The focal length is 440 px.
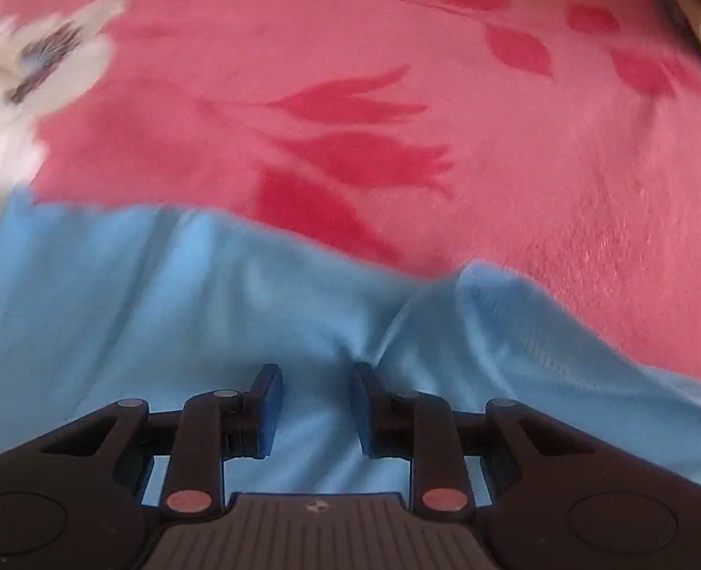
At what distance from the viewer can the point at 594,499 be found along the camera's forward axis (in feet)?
0.179

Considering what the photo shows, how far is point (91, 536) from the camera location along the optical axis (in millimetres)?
45

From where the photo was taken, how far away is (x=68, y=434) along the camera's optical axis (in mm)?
66

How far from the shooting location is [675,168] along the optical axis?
8.29 inches

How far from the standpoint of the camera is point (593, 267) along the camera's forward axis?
7.44 inches

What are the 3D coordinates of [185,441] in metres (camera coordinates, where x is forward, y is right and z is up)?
(0.073, -0.030, -0.029)

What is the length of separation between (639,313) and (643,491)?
146 millimetres

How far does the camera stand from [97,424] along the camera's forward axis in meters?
0.073

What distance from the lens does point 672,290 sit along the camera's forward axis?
17.2 centimetres

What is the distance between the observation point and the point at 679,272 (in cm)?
17.7

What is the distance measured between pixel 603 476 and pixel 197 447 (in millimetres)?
70

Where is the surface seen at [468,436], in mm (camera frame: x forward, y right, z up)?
(85, 25, -31)

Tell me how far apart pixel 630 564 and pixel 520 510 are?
20 millimetres

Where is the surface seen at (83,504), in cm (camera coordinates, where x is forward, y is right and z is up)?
(5.0, -3.8, -3.3)

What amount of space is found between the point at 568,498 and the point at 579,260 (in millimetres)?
162

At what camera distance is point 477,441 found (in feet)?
0.278

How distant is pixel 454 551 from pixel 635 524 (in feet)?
0.099
